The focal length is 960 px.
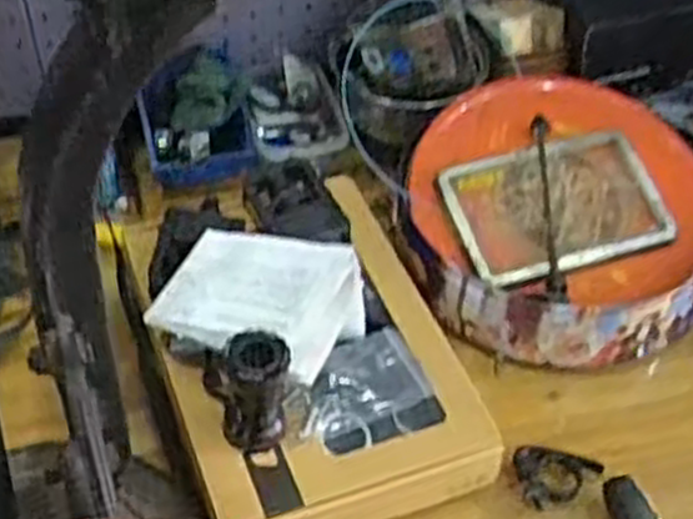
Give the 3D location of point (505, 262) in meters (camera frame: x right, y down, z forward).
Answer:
(0.139, 0.003, 0.853)

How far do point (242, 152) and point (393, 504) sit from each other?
1.294 feet

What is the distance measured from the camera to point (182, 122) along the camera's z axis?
3.197ft

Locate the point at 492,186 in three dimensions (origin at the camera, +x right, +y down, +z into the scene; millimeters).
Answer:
(132, -66, 878)

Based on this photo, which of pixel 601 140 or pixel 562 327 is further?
pixel 601 140

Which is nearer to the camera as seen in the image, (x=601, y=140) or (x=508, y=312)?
(x=508, y=312)

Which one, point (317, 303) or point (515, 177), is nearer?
point (317, 303)

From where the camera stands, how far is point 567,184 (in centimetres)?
88.7

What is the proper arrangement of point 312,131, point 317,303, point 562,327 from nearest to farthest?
point 317,303, point 562,327, point 312,131

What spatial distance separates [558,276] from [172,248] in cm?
33.1

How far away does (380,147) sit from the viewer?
1.002m

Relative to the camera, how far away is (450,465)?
0.734 metres

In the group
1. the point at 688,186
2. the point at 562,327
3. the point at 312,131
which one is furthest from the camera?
the point at 312,131

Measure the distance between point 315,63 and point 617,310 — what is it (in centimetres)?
41.2

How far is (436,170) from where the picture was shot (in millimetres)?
873

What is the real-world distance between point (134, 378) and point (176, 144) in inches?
10.14

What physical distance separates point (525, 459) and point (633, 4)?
523mm

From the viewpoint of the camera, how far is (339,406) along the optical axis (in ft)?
2.443

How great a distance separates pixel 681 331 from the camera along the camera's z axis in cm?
87.9

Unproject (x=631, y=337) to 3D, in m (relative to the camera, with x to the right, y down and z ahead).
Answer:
(0.240, 0.066, 0.827)

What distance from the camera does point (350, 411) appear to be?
743mm

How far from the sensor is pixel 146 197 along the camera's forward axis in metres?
0.969

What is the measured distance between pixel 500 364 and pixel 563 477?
11.8 cm
